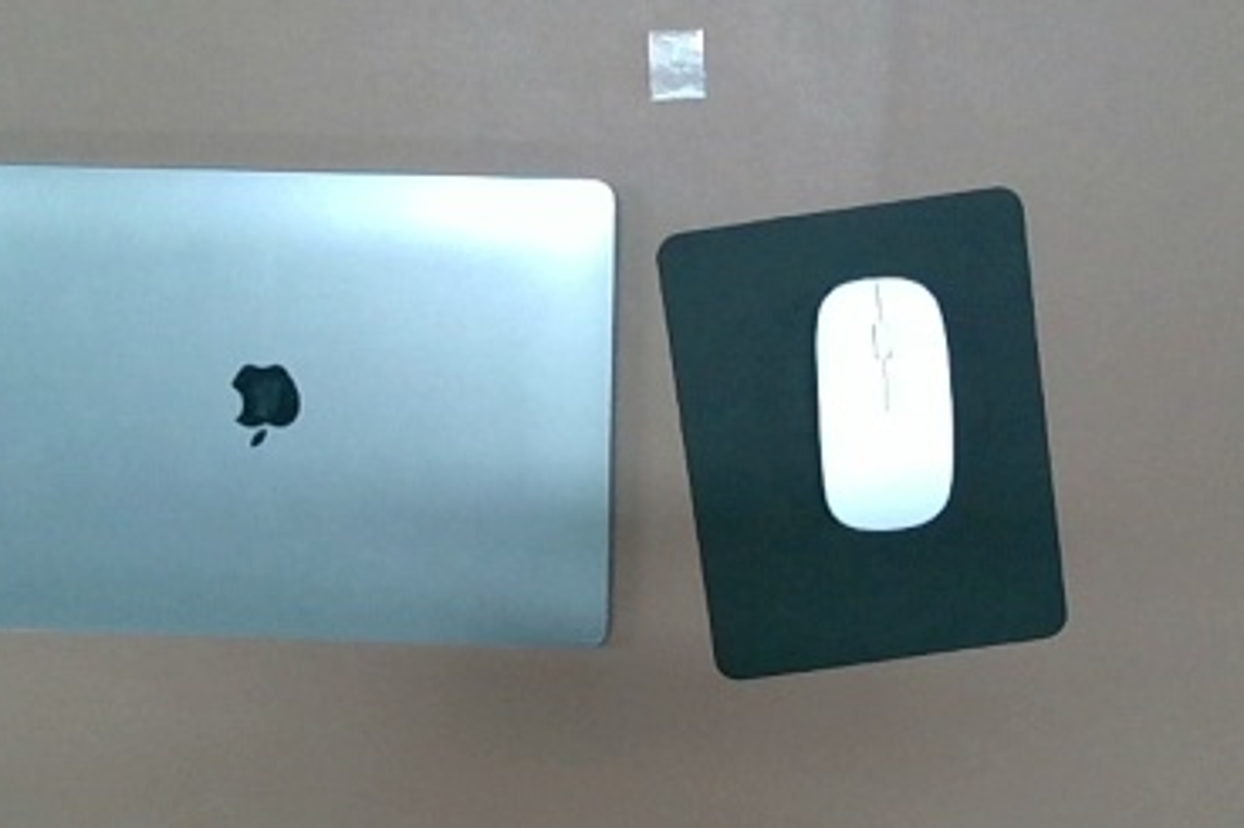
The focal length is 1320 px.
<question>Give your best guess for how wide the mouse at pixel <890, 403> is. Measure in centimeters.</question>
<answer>5.9 centimeters</answer>
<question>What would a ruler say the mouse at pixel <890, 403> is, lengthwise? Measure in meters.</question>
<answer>0.113 meters</answer>
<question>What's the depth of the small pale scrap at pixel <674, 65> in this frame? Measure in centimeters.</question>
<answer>57.4 centimeters</answer>
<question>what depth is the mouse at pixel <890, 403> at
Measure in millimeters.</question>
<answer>589 millimeters</answer>
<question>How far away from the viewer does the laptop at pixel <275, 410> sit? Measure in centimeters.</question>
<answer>58.4 centimeters</answer>
